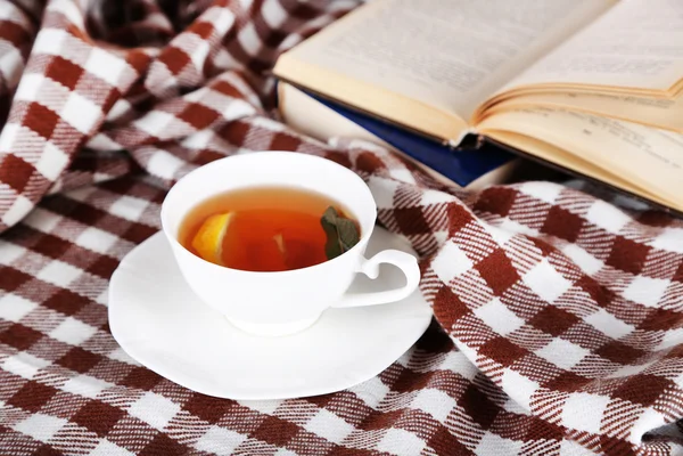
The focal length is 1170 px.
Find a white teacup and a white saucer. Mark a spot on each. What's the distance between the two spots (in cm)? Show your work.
White teacup: at (282, 286), depth ≈ 50.5 cm
White saucer: at (251, 357), depth ≈ 52.6 cm
Offset in the image plane ≈ 3.6 cm
Depth offset = 52.6 - 50.5 = 2.1 cm
Total distance = √(offset in the image plane² + depth offset²) = √(3.6² + 2.1²) = 4.2 cm
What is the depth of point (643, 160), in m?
0.611
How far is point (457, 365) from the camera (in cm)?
54.7
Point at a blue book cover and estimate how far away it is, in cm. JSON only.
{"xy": [429, 147], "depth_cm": 65.2}
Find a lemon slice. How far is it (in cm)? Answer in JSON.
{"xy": [212, 237], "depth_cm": 54.8}
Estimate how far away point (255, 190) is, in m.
0.586
